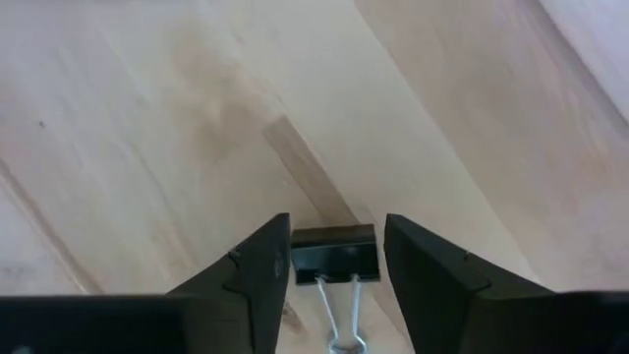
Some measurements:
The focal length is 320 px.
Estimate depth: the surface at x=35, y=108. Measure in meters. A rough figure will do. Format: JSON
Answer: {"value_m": 0.14}
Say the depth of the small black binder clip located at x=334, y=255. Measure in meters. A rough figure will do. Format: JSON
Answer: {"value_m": 0.11}
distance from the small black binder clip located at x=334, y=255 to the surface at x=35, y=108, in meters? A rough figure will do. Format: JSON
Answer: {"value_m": 0.14}
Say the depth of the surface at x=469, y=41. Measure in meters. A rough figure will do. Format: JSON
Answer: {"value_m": 0.11}
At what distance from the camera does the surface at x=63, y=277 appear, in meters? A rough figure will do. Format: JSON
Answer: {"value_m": 0.15}
